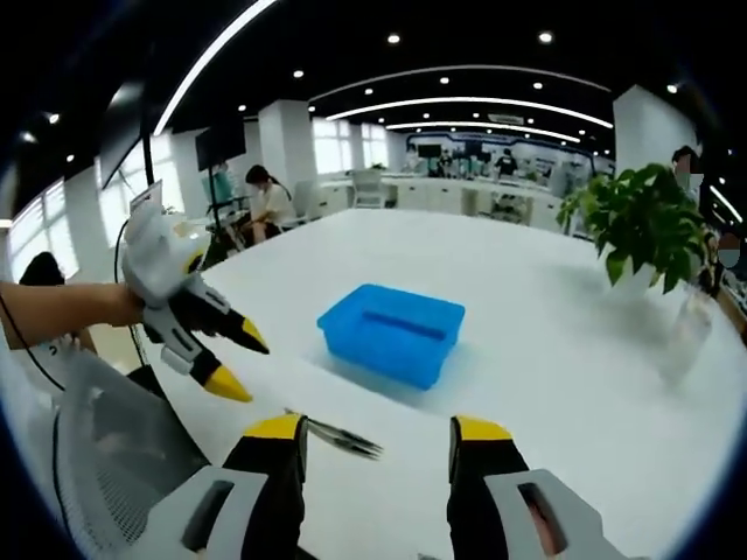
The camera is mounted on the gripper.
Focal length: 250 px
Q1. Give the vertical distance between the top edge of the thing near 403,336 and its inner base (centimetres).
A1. 5.0

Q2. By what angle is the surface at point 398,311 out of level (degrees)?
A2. 79

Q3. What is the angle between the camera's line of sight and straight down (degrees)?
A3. 63

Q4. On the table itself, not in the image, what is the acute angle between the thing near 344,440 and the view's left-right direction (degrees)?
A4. 27

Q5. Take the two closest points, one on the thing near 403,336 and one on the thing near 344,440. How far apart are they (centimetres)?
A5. 8.2

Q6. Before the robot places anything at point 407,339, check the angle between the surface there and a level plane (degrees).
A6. 1

